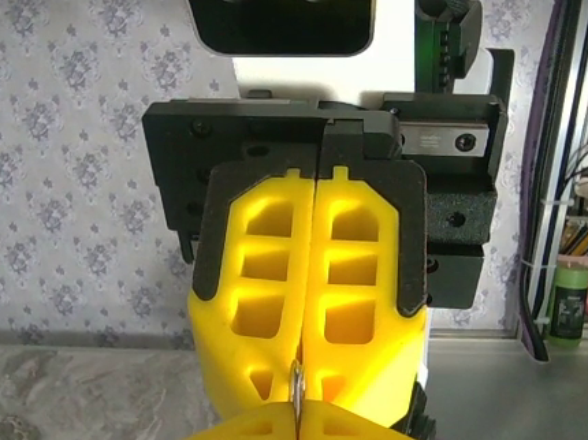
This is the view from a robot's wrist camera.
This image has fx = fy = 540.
Tell me the distance from the camera to point (583, 14).
Answer:
Approx. 60.8 cm
Tell me the distance from the viewpoint to point (367, 297).
Answer:
Approx. 11.2 cm
Check which of point (51, 230) and point (302, 384) is farther from the camera.
Answer:
Point (51, 230)
Distance from camera to point (499, 118): does it exceed 8 cm? Write 1 for yes and 0 for no.
Answer:
1
Point (577, 278) is how far from the camera?
Answer:
Approx. 71.1 cm
